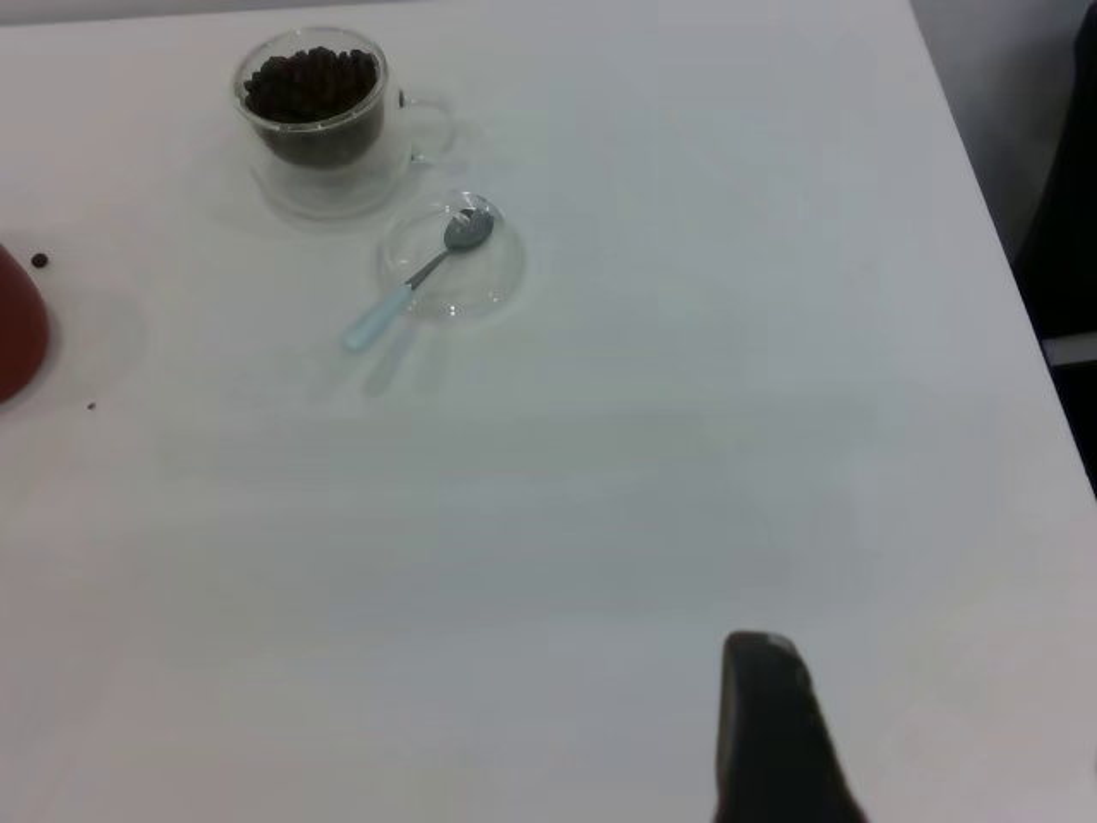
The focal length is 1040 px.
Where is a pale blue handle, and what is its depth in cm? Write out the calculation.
Position in the image: (374, 321)
Edge pixels: (345, 349), (412, 290)
Apparent size = sqrt((412 - 345)^2 + (349 - 290)^2) = 89 px
Physical size ≈ 5.1 cm
Distance = focal length * physical size / apparent size = 1040 * 5.1 / 89 = 59.6 cm
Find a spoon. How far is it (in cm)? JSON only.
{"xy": [470, 227], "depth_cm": 61.2}
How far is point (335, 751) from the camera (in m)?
0.457
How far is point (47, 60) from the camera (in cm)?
70.2
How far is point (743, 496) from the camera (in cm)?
51.5
